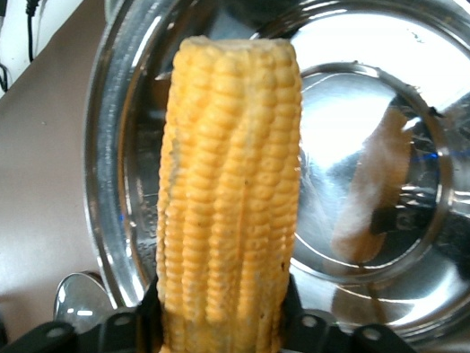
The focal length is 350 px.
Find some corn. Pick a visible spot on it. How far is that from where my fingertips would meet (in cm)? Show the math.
Where the fingertips would meet: at (227, 292), depth ≈ 16.4 cm
Corn: at (228, 195), depth ≈ 11.2 cm
Ahead = object depth − fingertip depth = 11.2 − 16.4 = -5.2 cm
Right of the fingertips ≈ 0.4 cm
Down from the fingertips ≈ -5.0 cm
Distance = √(ahead² + right² + down²) = √((-5.2)² + 0.4² + (-5.0)²) = 7.2 cm
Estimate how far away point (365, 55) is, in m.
0.213
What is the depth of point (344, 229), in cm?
23.6
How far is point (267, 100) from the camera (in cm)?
10.7
